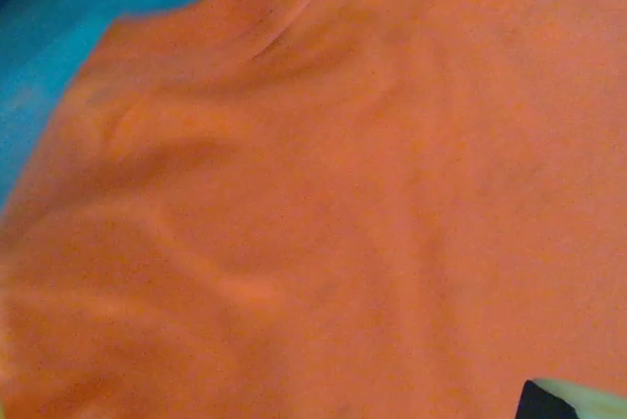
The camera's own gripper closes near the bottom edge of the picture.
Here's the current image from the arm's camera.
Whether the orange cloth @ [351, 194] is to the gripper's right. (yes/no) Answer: yes
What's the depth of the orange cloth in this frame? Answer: approx. 7.9 inches
